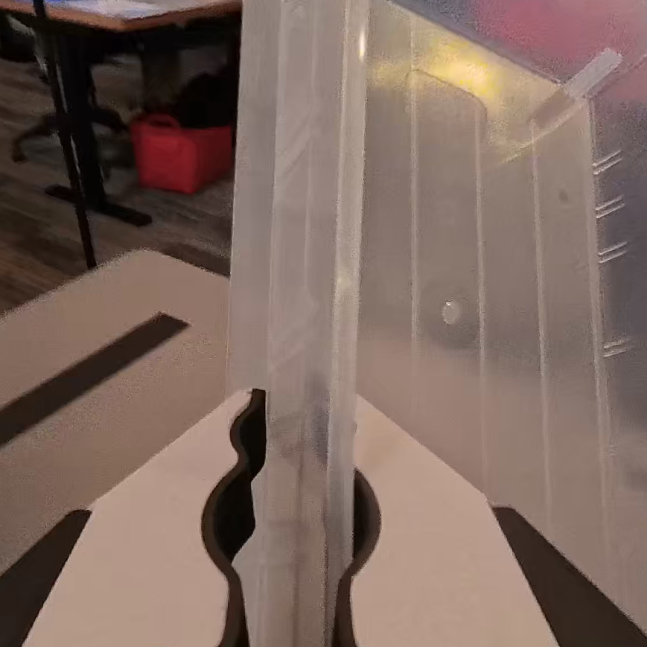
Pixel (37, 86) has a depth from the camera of 428 cm.
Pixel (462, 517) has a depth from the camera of 9 cm.
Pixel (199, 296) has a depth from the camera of 79 cm.
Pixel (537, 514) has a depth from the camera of 22 cm.
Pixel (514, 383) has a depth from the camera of 24 cm.
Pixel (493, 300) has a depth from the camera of 24 cm.
